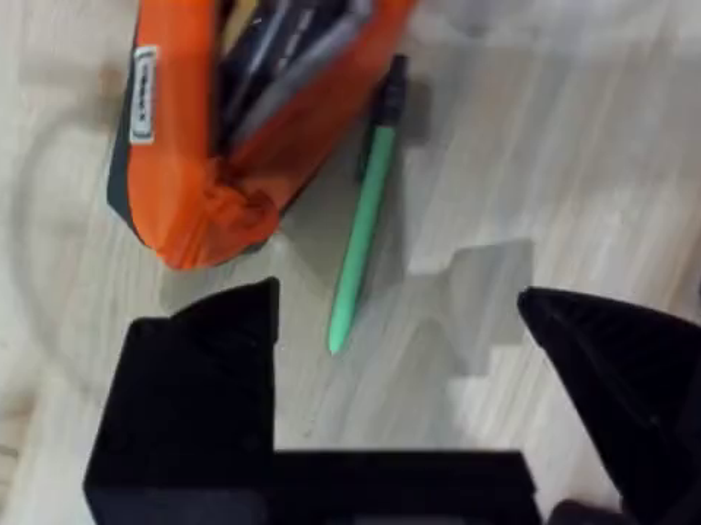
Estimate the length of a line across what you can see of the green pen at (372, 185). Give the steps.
Real span ≈ 14.7 cm
Edges: (339, 350), (398, 56)
Span in pixels = √((398 - 339)² + (350 - 56)²) = 300 px
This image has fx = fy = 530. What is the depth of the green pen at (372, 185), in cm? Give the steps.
Distance from the camera = focal length × real span / span in pixels = 530 × 14.7 / 300 = 26.0 cm
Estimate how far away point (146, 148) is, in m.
0.197
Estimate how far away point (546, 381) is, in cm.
28.8
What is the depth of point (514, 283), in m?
0.279
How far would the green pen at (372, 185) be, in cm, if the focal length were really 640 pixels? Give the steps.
Distance from the camera = focal length × real span / span in pixels = 640 × 14.7 / 300 = 31.4 cm
